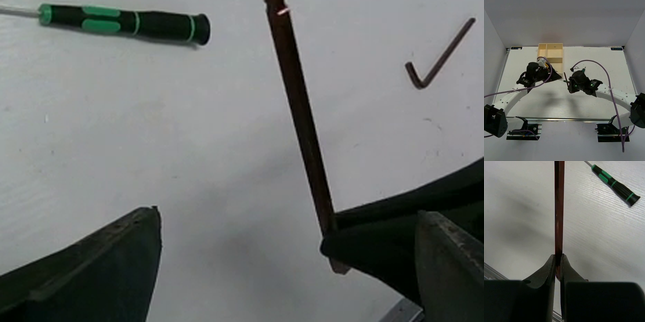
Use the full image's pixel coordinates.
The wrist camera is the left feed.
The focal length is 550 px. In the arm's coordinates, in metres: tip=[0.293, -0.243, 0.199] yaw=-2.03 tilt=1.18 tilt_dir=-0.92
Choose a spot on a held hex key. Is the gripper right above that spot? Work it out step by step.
Held hex key: pixel (299, 115)
Going straight down, the gripper lands at: (31, 214)
Error right in the image ≈ 0.042 m
Error up in the image ≈ 0.039 m
Image right, in the arm's axes = (cos(yaw), sin(yaw)) = (cos(-2.03), sin(-2.03)) = (-0.443, -0.896)
Image up, in the arm's axes = (-sin(yaw), cos(yaw)) = (0.896, -0.443)
Move = error right · image right + error up · image up = 0.042 · (-0.443, -0.896) + 0.039 · (0.896, -0.443) = (0.016, -0.055) m
New position = tip + move = (0.293, -0.243) + (0.016, -0.055) = (0.309, -0.298) m
Length of the move = √(0.016² + (-0.055)²) = 0.057 m
Lined up (within 0.02 m)? 0.057 ≥ 0.02, so no
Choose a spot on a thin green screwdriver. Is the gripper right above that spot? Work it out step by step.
Thin green screwdriver: pixel (129, 21)
Going straight down, the gripper lands at: (31, 214)
Error right in the image ≈ 0.042 m
Error up in the image ≈ 0.108 m
Image right, in the arm's axes = (cos(yaw), sin(yaw)) = (cos(-2.03), sin(-2.03)) = (-0.443, -0.896)
Image up, in the arm's axes = (-sin(yaw), cos(yaw)) = (0.896, -0.443)
Move = error right · image right + error up · image up = 0.042 · (-0.443, -0.896) + 0.108 · (0.896, -0.443) = (0.078, -0.085) m
New position = tip + move = (0.293, -0.243) + (0.078, -0.085) = (0.371, -0.328) m
Length of the move = √(0.078² + (-0.085)²) = 0.115 m
Lined up (within 0.02 m)? 0.115 ≥ 0.02, so no
